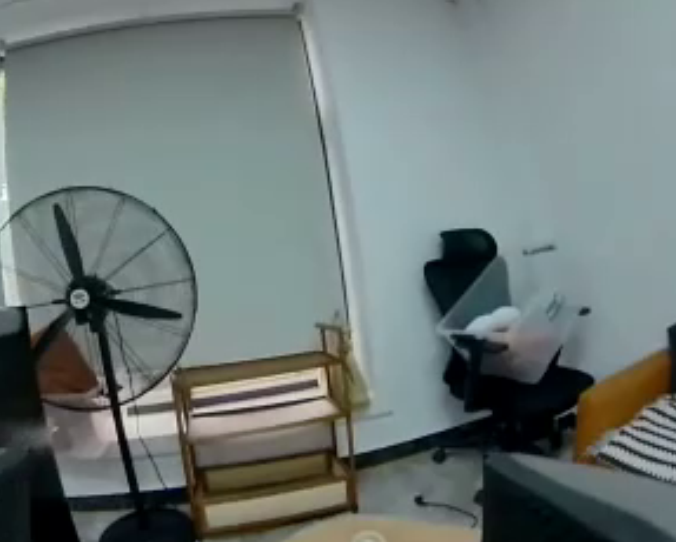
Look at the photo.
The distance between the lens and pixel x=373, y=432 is 1.711 meters.
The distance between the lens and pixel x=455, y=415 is 1.878 meters.
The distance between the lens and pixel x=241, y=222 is 1.689 meters.
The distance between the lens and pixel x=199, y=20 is 1.666 meters.
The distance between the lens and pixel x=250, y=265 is 1.694 meters.
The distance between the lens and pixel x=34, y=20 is 1.233 meters.
